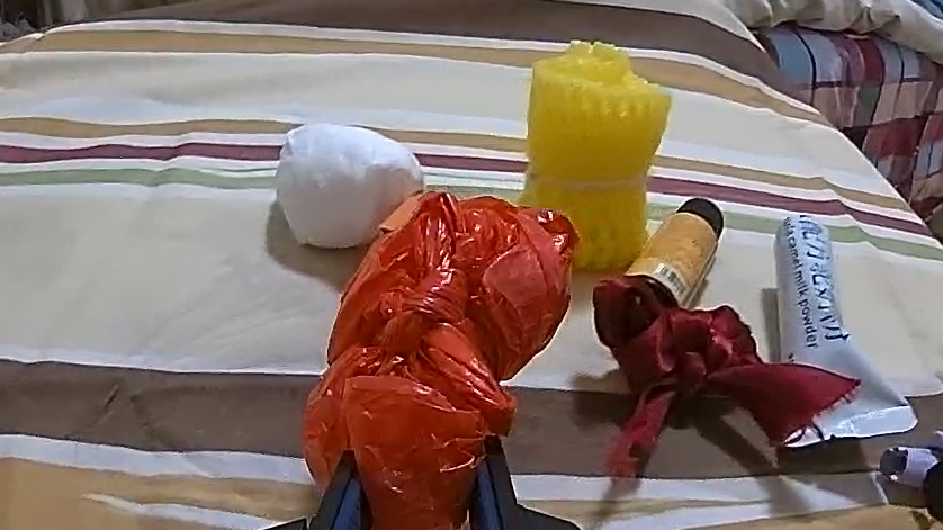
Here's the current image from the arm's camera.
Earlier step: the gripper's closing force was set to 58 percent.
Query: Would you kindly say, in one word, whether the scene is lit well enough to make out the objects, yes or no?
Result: Yes
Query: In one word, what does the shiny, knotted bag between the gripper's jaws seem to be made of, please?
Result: Plastic
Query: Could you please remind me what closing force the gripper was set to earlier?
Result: 58 percent
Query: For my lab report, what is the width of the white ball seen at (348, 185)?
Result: 5.0 cm
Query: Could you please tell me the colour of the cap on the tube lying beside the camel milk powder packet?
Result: Black
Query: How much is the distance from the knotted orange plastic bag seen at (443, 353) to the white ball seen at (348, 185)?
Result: 10.9 cm
